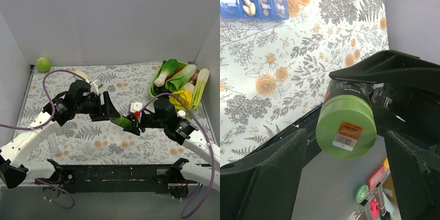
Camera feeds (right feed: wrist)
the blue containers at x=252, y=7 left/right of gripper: left
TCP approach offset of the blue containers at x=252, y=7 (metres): 0.243
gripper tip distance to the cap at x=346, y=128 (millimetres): 7
